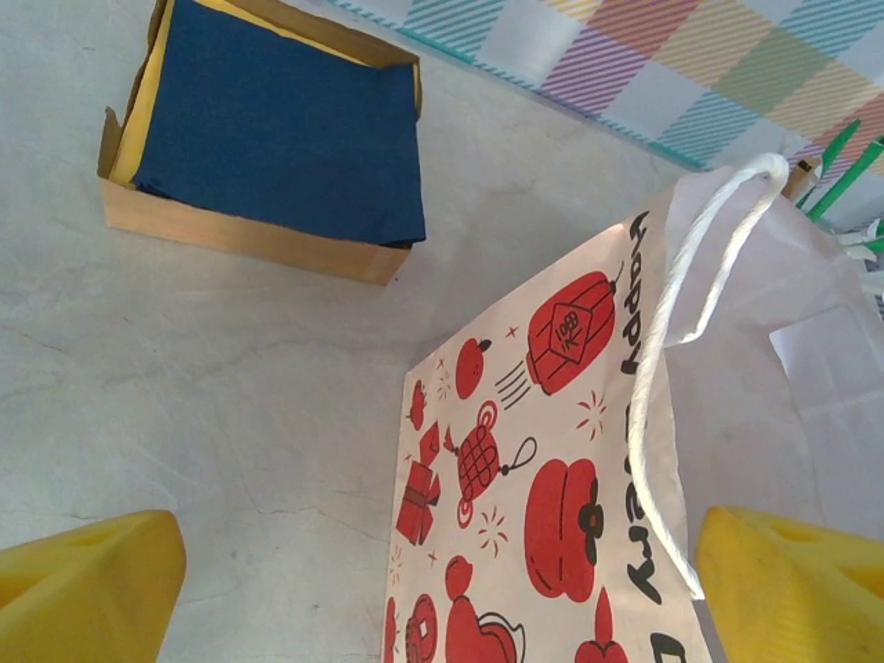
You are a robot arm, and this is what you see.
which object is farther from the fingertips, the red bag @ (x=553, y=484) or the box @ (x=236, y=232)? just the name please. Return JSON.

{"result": "box"}

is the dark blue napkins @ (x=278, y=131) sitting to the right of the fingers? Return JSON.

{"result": false}

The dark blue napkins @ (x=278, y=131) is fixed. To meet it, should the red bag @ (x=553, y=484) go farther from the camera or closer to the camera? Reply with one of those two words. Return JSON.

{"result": "farther"}

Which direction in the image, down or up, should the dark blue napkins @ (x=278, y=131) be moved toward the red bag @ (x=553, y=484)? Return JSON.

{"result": "down"}

